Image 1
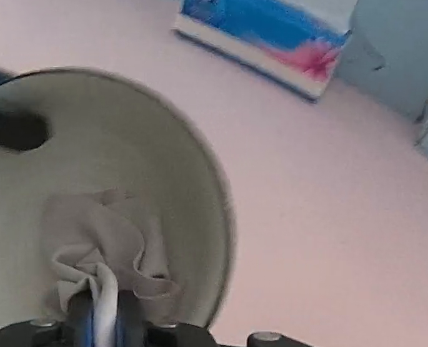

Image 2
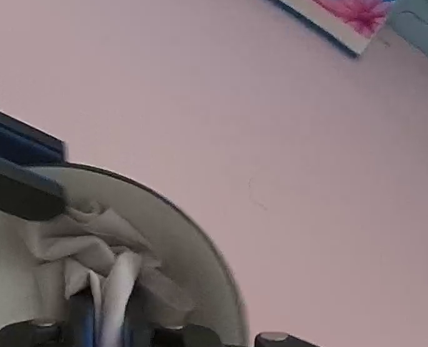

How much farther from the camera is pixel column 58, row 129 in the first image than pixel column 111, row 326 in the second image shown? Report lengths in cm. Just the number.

3.5

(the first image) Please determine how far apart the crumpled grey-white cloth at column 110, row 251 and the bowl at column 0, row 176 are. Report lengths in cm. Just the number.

4.4

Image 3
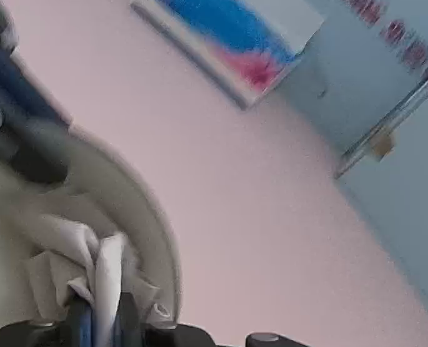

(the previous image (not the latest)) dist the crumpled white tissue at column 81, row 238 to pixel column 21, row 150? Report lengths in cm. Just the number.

3.4

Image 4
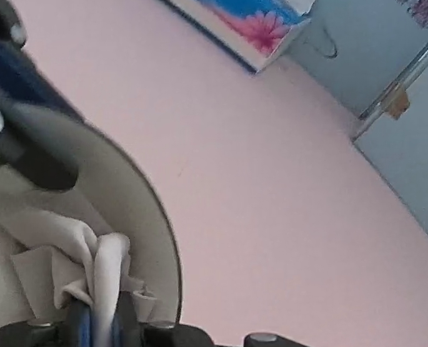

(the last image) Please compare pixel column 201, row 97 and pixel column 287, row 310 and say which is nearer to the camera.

pixel column 287, row 310

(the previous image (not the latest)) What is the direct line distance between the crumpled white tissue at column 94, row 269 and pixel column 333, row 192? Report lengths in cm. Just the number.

35.4

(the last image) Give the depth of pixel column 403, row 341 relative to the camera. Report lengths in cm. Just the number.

30.7

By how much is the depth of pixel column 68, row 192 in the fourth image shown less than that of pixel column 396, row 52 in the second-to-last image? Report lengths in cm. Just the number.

30.6

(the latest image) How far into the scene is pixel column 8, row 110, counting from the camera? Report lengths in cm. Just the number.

12.4

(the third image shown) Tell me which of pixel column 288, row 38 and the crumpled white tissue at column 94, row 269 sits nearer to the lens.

crumpled white tissue at column 94, row 269

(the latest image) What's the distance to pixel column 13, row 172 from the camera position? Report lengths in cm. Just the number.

14.2

